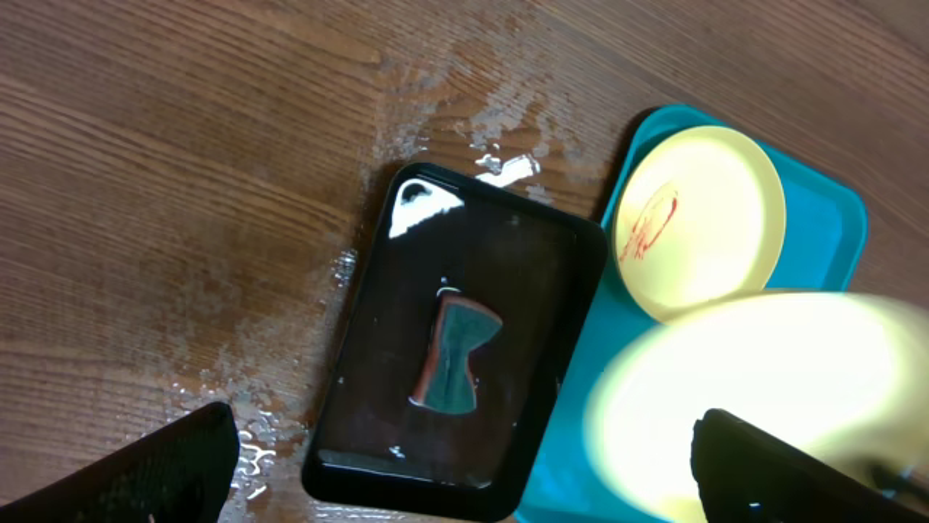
(1) Can you tell me which way the gripper should slide sideways to avoid the black tray near (365, 423)?
Solution: right
(2) Quick check: if the gripper pushes 0.1 m straight ahead, do the fingertips stop short of the small teal-and-red sponge near (457, 349)? Write 1 for yes and 0 for no.
Solution: 1
(3) Using the wrist camera's axes, express the position of the small teal-and-red sponge near (457, 349) relative to the black tray near (365, 423) as left/right, up/down and forward/back distances. Use meters. Positive means left and down and forward.
Solution: -0.078, -0.061, +0.011
